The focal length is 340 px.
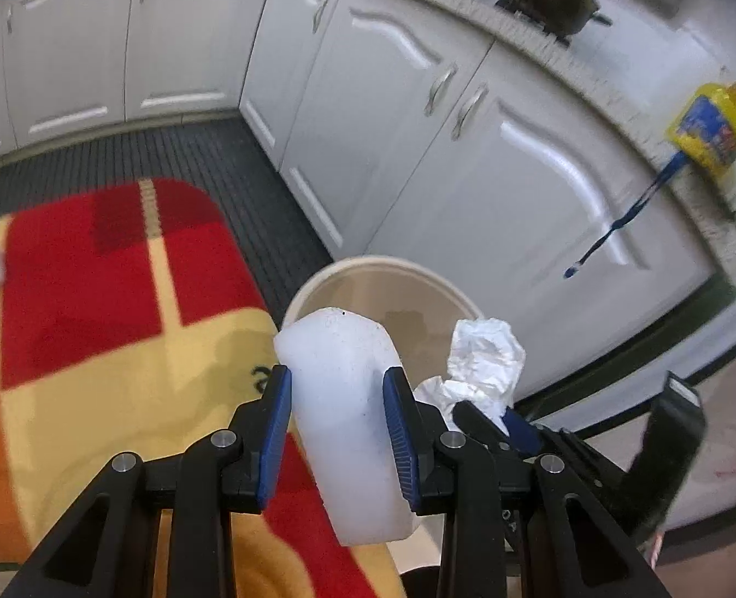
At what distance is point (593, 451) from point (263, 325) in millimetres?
262

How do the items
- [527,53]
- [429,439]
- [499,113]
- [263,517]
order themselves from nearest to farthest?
[429,439] → [263,517] → [527,53] → [499,113]

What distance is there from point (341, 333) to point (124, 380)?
0.452 feet

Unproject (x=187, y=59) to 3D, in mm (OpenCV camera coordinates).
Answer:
(-608, -847, 833)

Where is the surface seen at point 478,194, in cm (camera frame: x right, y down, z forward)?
(18.0, -16.6, 50.6)

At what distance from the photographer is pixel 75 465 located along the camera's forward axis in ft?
0.375

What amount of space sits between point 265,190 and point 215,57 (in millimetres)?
577

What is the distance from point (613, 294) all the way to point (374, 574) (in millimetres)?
431

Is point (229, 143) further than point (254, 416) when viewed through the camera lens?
Yes

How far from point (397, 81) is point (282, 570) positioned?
70.6 centimetres

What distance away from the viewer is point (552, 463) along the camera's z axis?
6.8cm

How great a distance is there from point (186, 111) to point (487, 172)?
115.0 centimetres

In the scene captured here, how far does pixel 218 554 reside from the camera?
4.1 cm

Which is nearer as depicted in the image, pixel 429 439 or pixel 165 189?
pixel 429 439

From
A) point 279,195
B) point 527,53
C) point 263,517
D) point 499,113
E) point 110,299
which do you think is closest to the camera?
point 263,517

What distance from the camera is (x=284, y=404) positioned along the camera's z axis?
0.320ft

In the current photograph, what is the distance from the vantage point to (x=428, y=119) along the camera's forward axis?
53.0 cm

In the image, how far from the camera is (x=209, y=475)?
2.35 inches

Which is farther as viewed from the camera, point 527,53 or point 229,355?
point 527,53

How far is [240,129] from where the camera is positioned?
1144 millimetres

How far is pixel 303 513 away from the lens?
0.523ft

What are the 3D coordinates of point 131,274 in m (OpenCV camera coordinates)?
(-0.160, -0.017, 0.188)

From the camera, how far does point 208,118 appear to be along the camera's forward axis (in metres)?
1.101
